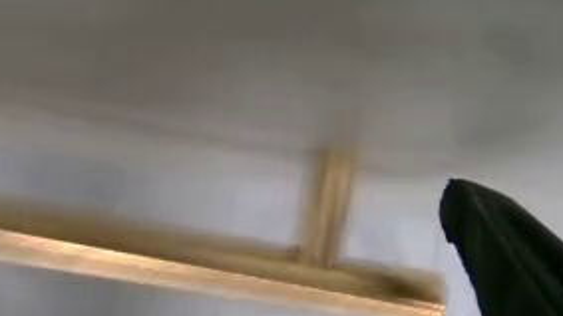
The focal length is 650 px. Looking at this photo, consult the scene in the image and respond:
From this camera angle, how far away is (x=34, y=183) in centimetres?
49.9

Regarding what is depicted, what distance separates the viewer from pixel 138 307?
1.692ft

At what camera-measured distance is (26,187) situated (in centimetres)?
50.0

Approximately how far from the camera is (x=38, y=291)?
0.495 meters

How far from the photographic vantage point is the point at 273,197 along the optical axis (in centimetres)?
54.5

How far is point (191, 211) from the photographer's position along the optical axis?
52.9cm

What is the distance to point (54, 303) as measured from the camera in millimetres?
498

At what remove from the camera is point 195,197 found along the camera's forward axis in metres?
0.531
